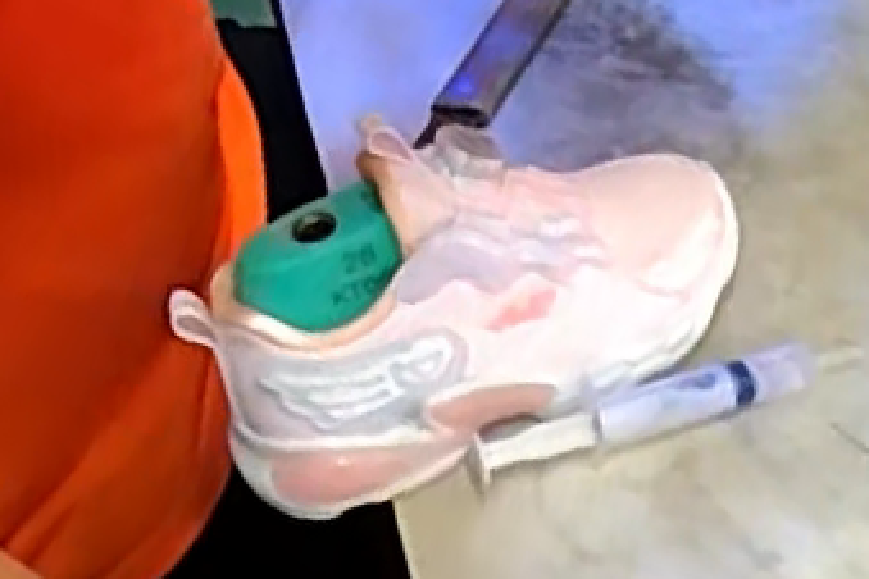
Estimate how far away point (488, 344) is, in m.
0.49
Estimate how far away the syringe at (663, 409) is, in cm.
52.5
